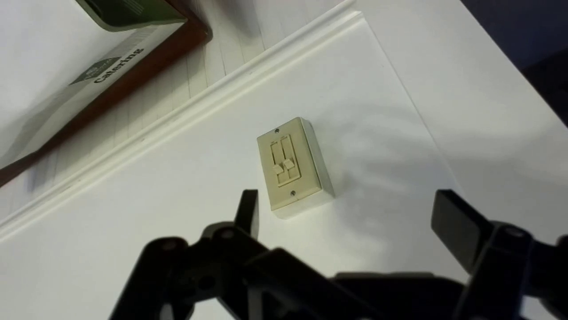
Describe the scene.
A beige switch box with two sliders is mounted on a white panel, seen at a tilted angle. Dark gripper fingers reach in from the bottom of the view. At the upper left is a sign or framed item with the word "Catering" on it.
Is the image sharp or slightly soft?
Slightly soft and grainy
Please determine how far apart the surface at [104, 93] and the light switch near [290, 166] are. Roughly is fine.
516 mm
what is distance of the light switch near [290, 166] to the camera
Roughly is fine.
414 mm
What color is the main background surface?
White
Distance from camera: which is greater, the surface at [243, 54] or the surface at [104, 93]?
the surface at [104, 93]
